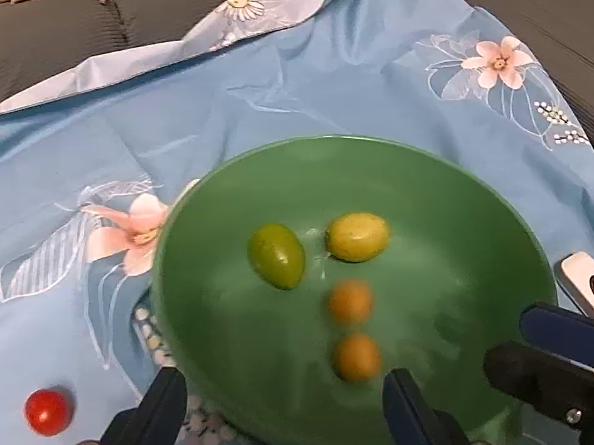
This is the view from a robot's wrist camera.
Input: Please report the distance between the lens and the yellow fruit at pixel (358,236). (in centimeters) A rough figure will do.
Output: 26 cm or so.
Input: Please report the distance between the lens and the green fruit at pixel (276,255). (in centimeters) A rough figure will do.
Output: 25 cm or so.
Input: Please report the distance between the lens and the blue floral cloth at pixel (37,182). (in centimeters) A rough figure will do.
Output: 33 cm or so.
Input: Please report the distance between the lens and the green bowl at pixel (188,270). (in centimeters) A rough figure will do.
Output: 20 cm or so.
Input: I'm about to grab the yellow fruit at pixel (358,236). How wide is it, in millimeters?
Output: About 46 mm.
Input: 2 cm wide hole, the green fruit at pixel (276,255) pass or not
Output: nope
